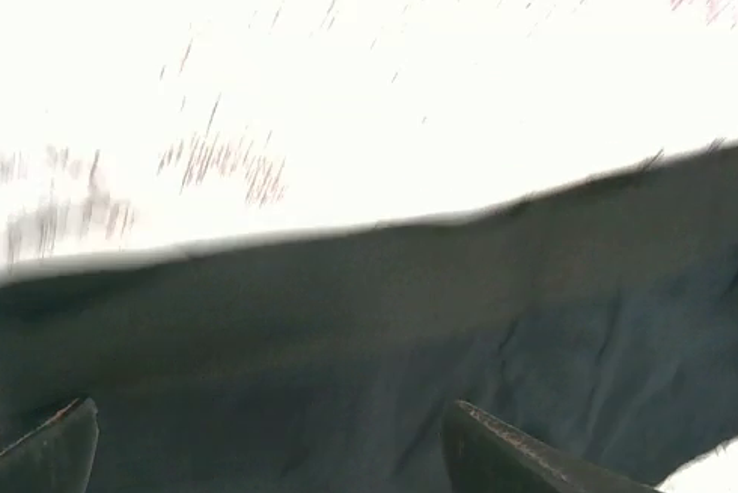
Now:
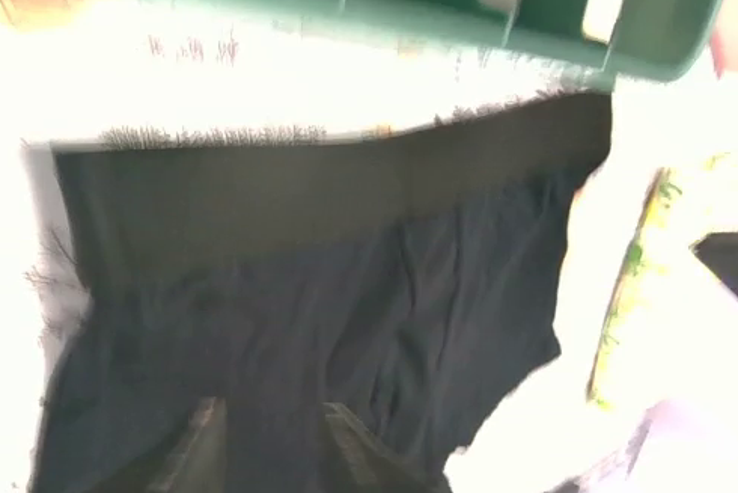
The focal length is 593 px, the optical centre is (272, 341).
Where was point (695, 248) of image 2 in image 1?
out of view
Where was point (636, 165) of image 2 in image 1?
out of view
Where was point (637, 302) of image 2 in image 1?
out of view
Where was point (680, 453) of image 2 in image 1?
out of view
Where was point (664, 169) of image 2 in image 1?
out of view
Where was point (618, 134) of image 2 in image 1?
out of view
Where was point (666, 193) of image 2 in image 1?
out of view
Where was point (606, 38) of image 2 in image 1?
out of view
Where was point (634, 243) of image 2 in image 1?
out of view
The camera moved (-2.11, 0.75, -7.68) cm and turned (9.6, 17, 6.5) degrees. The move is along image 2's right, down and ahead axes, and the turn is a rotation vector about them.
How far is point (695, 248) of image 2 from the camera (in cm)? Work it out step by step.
Match in image 1: out of view, so can't triangulate
Estimated depth: about 28.9 cm
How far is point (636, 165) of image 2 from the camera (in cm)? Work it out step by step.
Match in image 1: out of view, so can't triangulate
Estimated depth: about 42.2 cm
